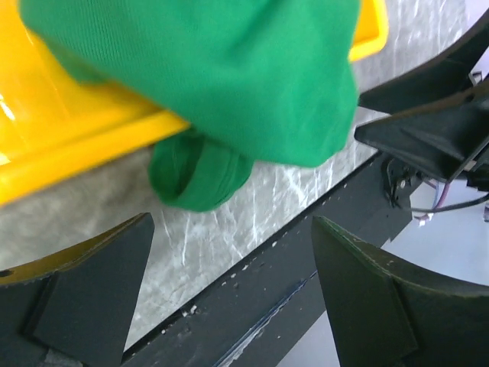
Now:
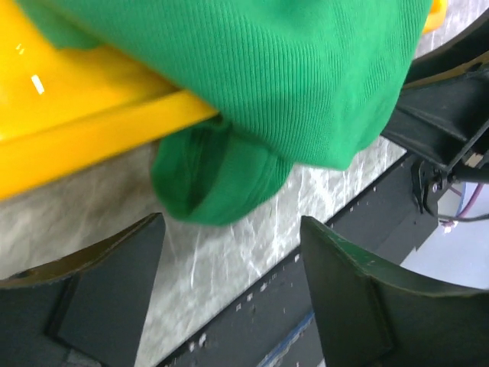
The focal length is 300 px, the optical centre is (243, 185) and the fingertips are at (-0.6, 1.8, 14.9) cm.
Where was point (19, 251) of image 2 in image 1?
[51, 231]
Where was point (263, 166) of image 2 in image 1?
[230, 161]
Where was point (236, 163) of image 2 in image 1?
[209, 159]
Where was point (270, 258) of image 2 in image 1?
[250, 243]
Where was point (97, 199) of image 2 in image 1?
[108, 192]
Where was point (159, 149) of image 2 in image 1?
[153, 153]
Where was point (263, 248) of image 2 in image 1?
[244, 234]
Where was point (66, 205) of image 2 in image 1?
[85, 196]
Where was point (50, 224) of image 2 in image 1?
[74, 210]
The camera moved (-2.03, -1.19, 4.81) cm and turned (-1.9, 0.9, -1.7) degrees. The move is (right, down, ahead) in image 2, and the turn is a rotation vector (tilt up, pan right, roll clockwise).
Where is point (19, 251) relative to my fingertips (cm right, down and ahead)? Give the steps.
Same point in image 1: (51, 231)
Lens distortion: small
Without the rotation = (51, 231) rotated by (1.9, -0.9, 1.7) degrees = (44, 215)
Disparity in y = 215 − 251 = -36 px
Pixels from centre = 215 − 185 = 30 px
Depth = (focal length × move down − pixels from centre × move ahead) ÷ disparity = (300 × (-1.19) − 30 × 4.81) ÷ (-36) = (-357 − 144.3) ÷ (-36) = -501.3 ÷ (-36) = 13.9 cm
Right of the camera = (x − centre x) × depth ÷ focal length = (19 − 243) × 13.9 ÷ 300 = -10.4 cm
Down from the camera = (y − centre y) × depth ÷ focal length = (251 − 185) × 13.9 ÷ 300 = 3.1 cm
Offset = (right, down, depth) − fingertips = (-10.4, 3.1, 13.9) − (-0.6, 1.8, 14.9) = (-9.8, 1.3, -1.0) cm
Between the fingers? no
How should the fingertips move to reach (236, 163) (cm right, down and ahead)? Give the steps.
Same point in image 1: (209, 159)
Lens distortion: small
Without the rotation = (209, 159) rotated by (1.9, -0.9, 1.7) degrees = (205, 148)
Disparity in x = 205 − 236 = -31 px
Pixels from centre = 205 − 243 = -38 px
Depth = (focal length × move right − pixels from centre × move ahead) ÷ disparity = (300 × (-2.03) − (-38) × 4.81) ÷ (-31) = (-609 − (-182.78)) ÷ (-31) = -426.22 ÷ (-31) = 13.7 cm
Right of the camera = (x − centre x) × depth ÷ focal length = (236 − 243) × 13.7 ÷ 300 = -0.3 cm
Down from the camera = (y − centre y) × depth ÷ focal length = (163 − 185) × 13.7 ÷ 300 = -1.0 cm
Offset = (right, down, depth) − fingertips = (-0.3, -1.0, 13.7) − (-0.6, 1.8, 14.9) = (0.3, -2.8, -1.2) cm
Between the fingers? no
